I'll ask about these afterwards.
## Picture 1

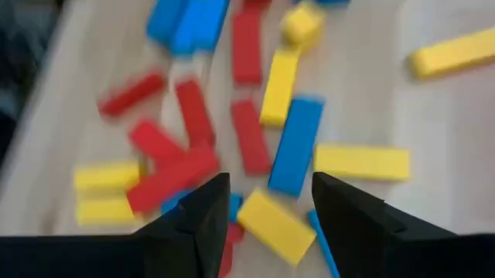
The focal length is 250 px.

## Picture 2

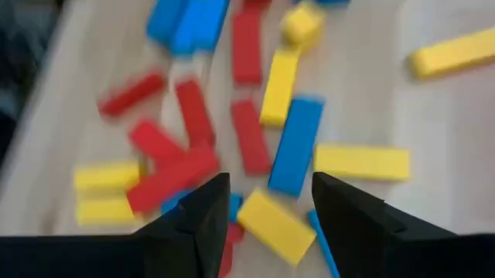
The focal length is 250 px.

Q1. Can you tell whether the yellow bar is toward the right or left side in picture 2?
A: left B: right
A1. A: left

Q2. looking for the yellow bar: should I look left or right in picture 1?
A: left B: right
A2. A: left

